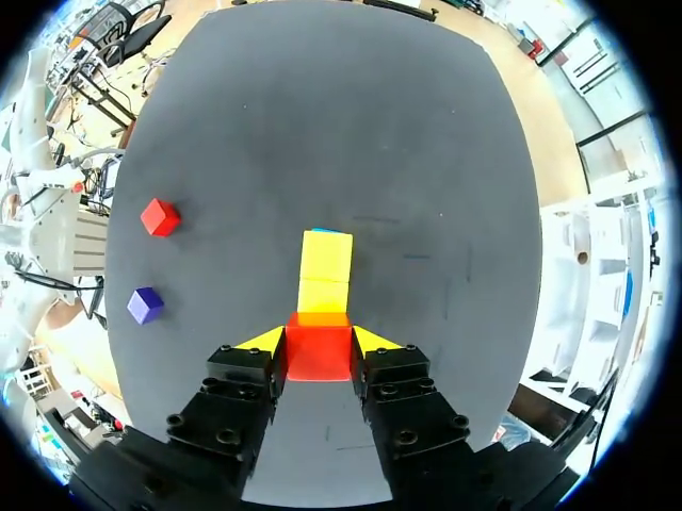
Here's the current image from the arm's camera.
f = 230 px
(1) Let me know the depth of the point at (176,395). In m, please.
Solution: 0.202 meters
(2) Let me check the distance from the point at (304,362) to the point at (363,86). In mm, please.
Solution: 307 millimeters
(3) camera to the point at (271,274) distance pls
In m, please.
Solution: 0.220 meters
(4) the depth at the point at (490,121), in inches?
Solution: 9.7 inches
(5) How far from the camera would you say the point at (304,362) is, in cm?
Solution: 9.8 centimeters
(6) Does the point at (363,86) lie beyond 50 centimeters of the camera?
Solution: Nope
